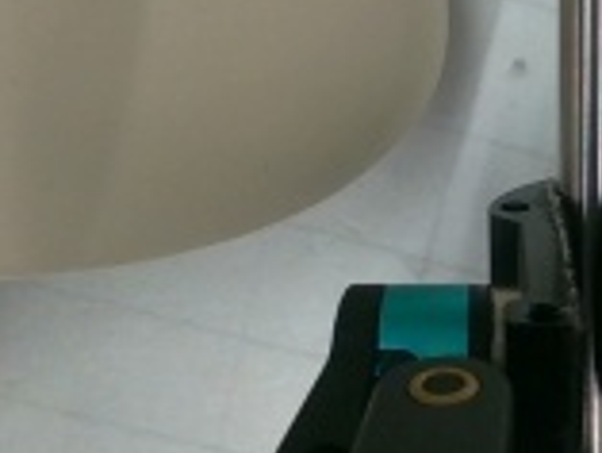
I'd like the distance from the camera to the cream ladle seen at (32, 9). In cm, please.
approximately 7 cm
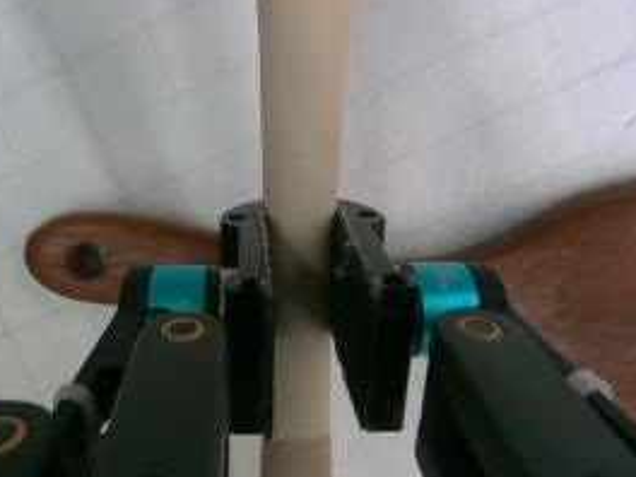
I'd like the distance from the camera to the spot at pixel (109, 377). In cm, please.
approximately 6 cm
